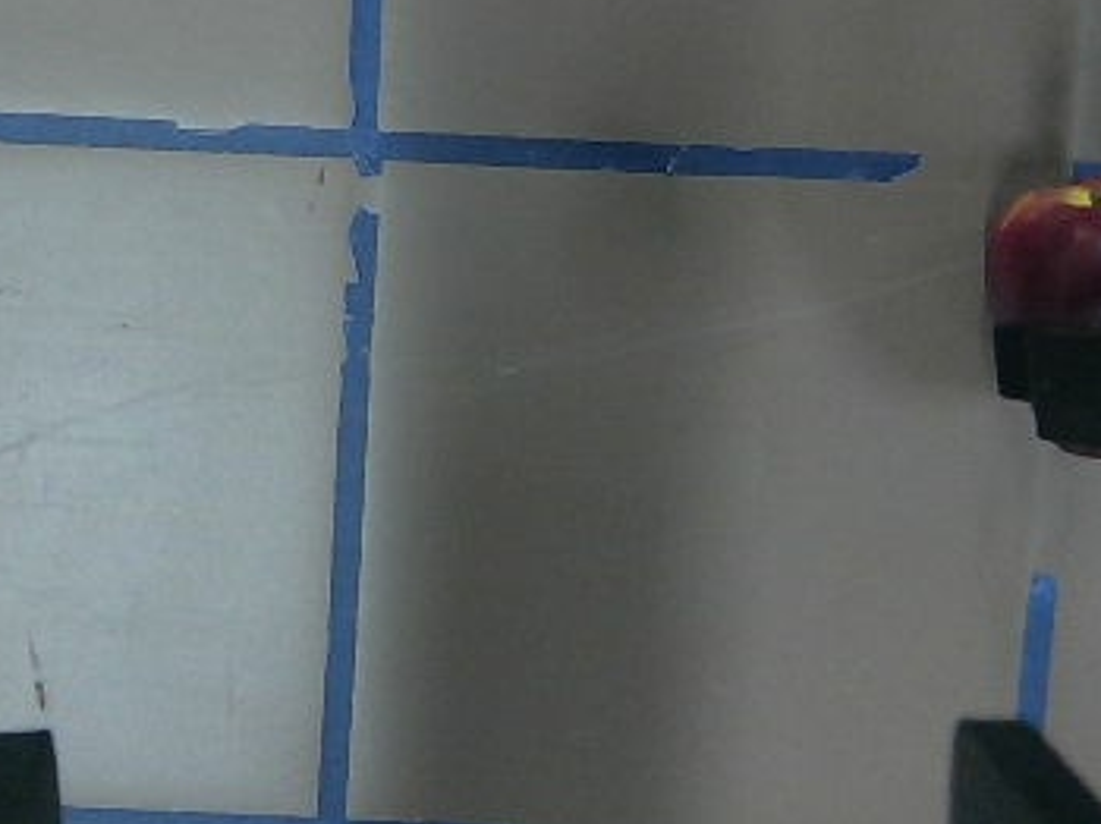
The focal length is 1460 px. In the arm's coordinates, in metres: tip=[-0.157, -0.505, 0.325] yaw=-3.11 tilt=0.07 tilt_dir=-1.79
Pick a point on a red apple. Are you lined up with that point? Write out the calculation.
Red apple: at (1099, 250)
Going straight down, the gripper lands at: (412, 359)
Gap right in the image ≈ 0.199 m
Gap up in the image ≈ 0.037 m
Image right, in the arm's axes = (cos(yaw), sin(yaw)) = (cos(-3.11), sin(-3.11)) = (-1.000, -0.032)
Image up, in the arm's axes = (-sin(yaw), cos(yaw)) = (0.032, -1.000)
Move = gap right * image right + gap up * image up = 0.199 * (-1.000, -0.032) + 0.037 * (0.032, -1.000) = (-0.198, -0.043) m
New position = tip + move = (-0.157, -0.505) + (-0.198, -0.043) = (-0.355, -0.548) m
Length of the move = sqrt((-0.198)^2 + (-0.043)^2) = 0.203 m
Lined up (within 0.02 m)? 0.203 >= 0.02, so no
